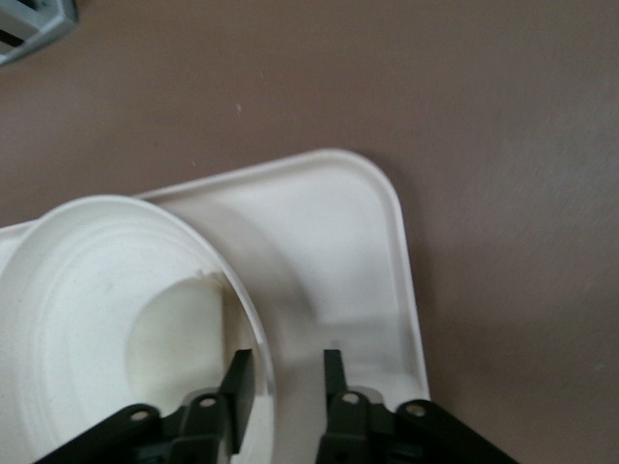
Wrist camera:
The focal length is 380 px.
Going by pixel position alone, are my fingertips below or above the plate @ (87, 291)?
below

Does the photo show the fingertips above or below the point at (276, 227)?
below

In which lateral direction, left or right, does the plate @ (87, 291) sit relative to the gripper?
left

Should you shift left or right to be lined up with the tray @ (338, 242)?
right

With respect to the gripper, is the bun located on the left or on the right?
left

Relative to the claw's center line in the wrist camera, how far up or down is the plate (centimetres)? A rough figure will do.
up 2

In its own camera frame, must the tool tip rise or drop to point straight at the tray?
up

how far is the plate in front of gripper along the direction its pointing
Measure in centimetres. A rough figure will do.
5

